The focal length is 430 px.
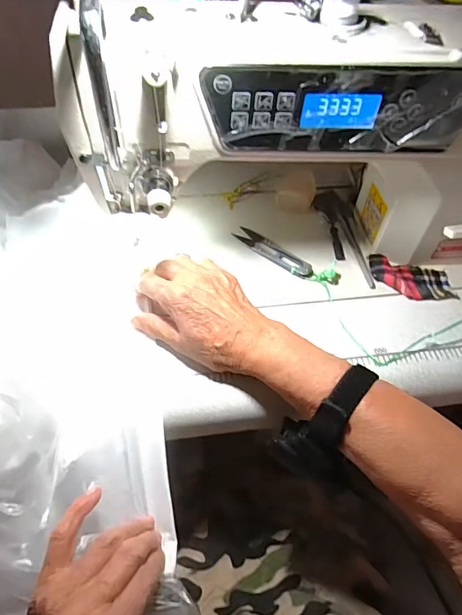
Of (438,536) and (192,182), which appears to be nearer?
(438,536)

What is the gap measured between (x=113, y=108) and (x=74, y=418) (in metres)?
0.229

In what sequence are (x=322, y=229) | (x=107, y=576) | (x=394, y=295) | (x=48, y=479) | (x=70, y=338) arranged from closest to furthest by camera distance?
1. (x=107, y=576)
2. (x=48, y=479)
3. (x=70, y=338)
4. (x=394, y=295)
5. (x=322, y=229)

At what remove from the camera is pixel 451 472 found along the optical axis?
267 millimetres

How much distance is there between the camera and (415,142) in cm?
32.9

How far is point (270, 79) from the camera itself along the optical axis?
0.285 meters

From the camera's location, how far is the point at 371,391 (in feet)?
1.018

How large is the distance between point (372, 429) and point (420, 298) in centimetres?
18.5

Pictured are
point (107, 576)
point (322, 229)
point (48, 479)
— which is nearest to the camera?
point (107, 576)

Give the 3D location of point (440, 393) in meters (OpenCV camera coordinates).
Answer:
(0.186, 0.077, 0.379)

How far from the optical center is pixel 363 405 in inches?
11.93

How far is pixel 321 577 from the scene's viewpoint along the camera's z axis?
0.437 meters

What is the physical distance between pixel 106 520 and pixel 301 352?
0.641ft

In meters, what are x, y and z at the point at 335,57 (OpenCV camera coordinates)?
(0.069, -0.166, 0.283)

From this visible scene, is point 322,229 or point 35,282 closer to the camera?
point 35,282

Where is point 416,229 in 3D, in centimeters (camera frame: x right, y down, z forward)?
(18.2, -7.6, 41.9)

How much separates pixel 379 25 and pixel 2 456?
1.296ft

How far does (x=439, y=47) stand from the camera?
11.51 inches

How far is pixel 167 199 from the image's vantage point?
0.325m

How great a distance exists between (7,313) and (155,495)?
0.188 meters

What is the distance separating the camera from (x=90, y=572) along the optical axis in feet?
0.886

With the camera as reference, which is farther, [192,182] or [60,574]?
[192,182]

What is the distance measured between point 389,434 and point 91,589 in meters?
0.212
